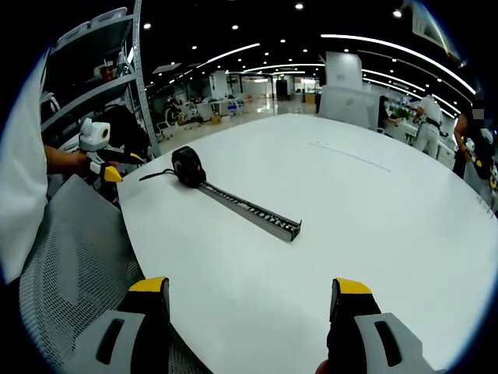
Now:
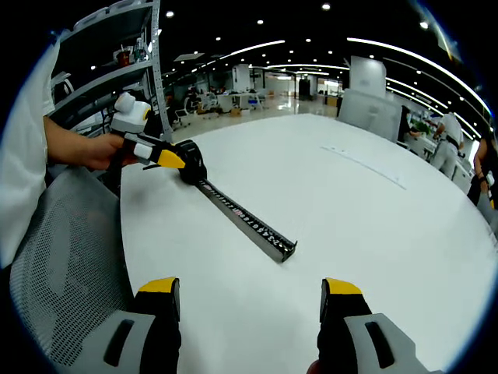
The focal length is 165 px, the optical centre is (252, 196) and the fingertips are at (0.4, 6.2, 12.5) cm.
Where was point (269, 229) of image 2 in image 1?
[274, 215]
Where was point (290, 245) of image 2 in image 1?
[296, 225]
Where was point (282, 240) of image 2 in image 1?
[288, 222]
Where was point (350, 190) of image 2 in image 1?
[340, 177]
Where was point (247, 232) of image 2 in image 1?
[254, 221]
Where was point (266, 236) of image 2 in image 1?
[273, 221]
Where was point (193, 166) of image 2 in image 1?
[193, 170]
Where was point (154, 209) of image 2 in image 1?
[161, 214]
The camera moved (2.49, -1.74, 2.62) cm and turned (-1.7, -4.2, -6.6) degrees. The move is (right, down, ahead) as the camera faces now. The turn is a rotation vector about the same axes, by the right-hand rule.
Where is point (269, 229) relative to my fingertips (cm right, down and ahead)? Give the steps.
In image 1: (274, 215)
Lens distortion: small
Corrected for the turn = (274, 215) rotated by (1.7, 4.2, 6.6) degrees = (284, 213)
Parallax in y = 213 − 229 = -16 px
Pixels from centre = 213 − 196 = 17 px
Depth = (focal length × move down − pixels from centre × move ahead) / parallax = (165 × (-1.74) − 17 × 2.62) / (-16) = (-287.1 − 44.54) / (-16) = -331.64 / (-16) = 20.7 cm
Right of the camera = (x − centre x) × depth / focal length = (269 − 252) × 20.7 / 165 = 2.1 cm
Down from the camera = (y − centre y) × depth / focal length = (229 − 196) × 20.7 / 165 = 4.1 cm
From the fingertips = (right, down, depth) − fingertips = (2.1, 4.1, 20.7) − (0.4, 6.2, 12.5) = (1.7, -2.1, 8.2) cm
Between the fingers? no
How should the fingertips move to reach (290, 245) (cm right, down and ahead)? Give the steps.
In image 1: (296, 225)
Lens distortion: small
Corrected for the turn = (296, 225) rotated by (1.7, 4.2, 6.6) degrees = (305, 226)
Parallax in y = 226 − 245 = -19 px
Pixels from centre = 226 − 196 = 30 px
Depth = (focal length × move down − pixels from centre × move ahead) / parallax = (165 × (-1.74) − 30 × 2.62) / (-19) = (-287.1 − 78.6) / (-19) = -365.7 / (-19) = 19.2 cm
Right of the camera ≈ 4.7 cm
Down from the camera ≈ 5.9 cm
From the fingertips = (right, down, depth) − fingertips = (4.7, 5.9, 19.2) − (0.4, 6.2, 12.5) = (4.3, -0.3, 6.7) cm
Between the fingers? no
